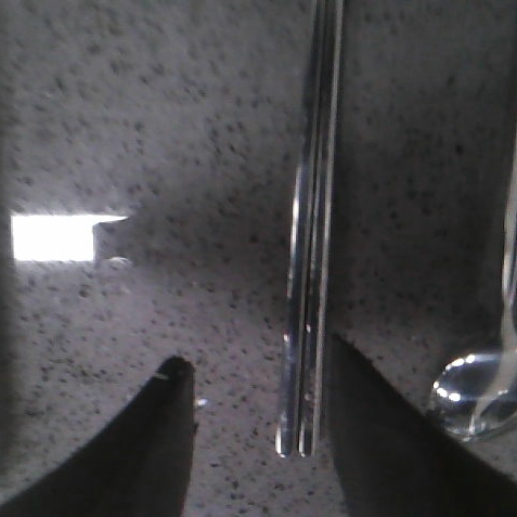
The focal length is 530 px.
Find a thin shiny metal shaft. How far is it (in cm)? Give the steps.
Pixel: (307, 287)
Endpoints: (293, 226), (329, 229)
Apparent size = √((329 − 293)² + (229 − 226)²) = 36 px
Physical size ≈ 1.1 cm
Distance = focal length × physical size / apparent size = 530 × 1.1 / 36 = 16.2 cm
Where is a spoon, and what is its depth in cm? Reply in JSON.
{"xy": [488, 389], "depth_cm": 18.2}
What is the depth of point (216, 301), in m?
0.171
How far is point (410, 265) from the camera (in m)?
0.171
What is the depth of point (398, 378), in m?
0.180
